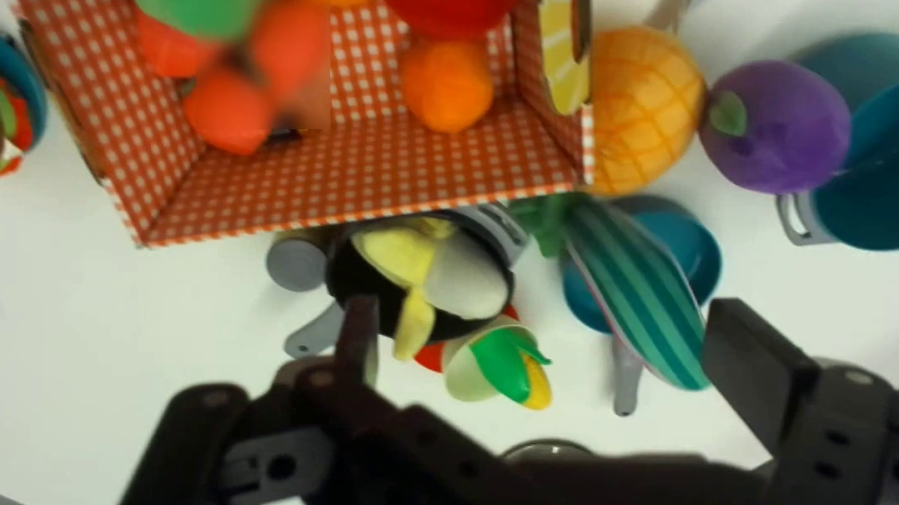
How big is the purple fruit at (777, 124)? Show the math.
Actual size ≈ 6.8 cm
Edges: (760, 192), (793, 62)
Size in pixels = √((793 − 760)² + (192 − 62)²) = 134 px
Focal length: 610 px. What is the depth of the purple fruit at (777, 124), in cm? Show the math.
Depth = focal length × actual size / size in pixels = 610 × 6.8 / 134 = 31.0 cm
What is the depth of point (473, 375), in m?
0.48
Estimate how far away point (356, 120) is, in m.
0.41
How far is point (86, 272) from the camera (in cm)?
49.1
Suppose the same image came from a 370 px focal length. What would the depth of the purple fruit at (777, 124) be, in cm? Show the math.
Depth = focal length × actual size / size in pixels = 370 × 6.8 / 134 = 18.8 cm
